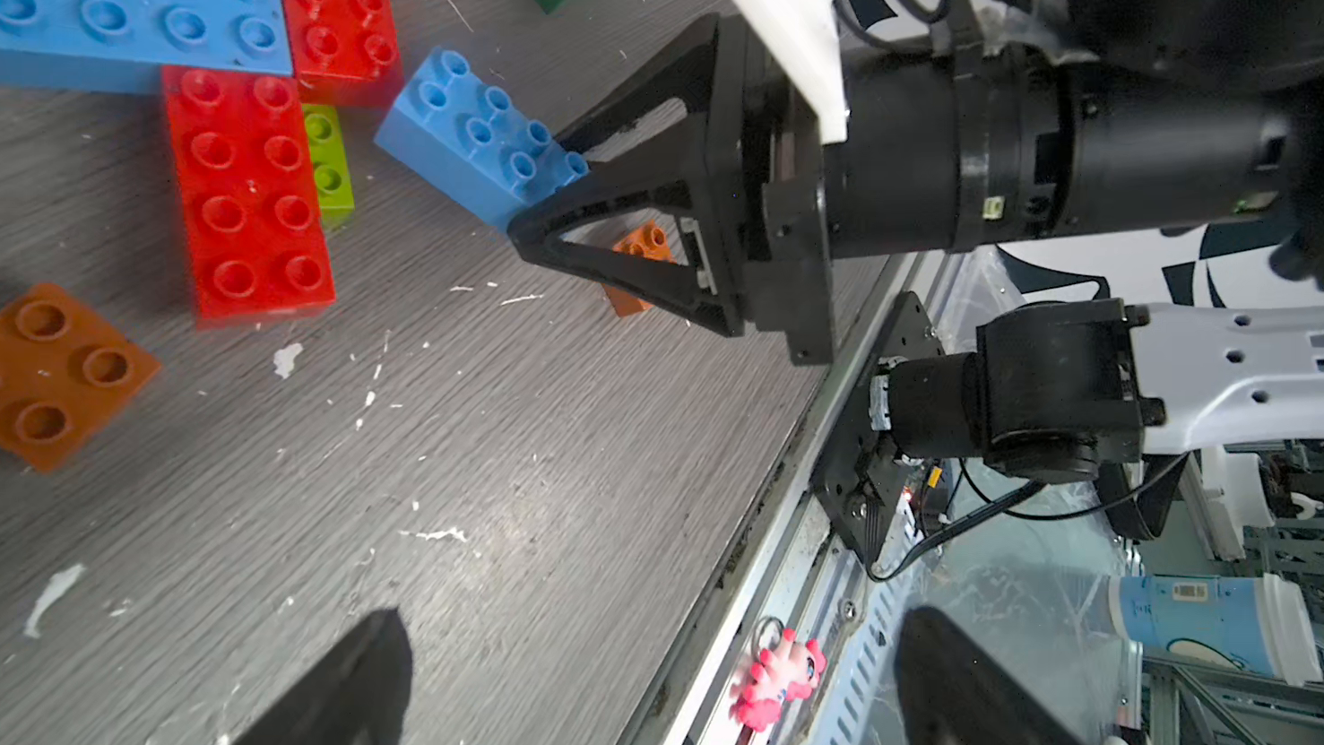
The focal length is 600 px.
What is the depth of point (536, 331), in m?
0.258
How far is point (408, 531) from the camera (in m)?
0.209
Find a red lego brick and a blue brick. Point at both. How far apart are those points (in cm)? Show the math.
Red lego brick: at (235, 115), depth ≈ 16.7 cm
Blue brick: at (91, 6), depth ≈ 14.8 cm
Offset across the image ≈ 3.0 cm
Depth offset = 16.7 - 14.8 = 1.9 cm
Distance = √(offset across the image² + depth offset²) = √(3.0² + 1.9²) = 3.6 cm
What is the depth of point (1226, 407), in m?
0.278
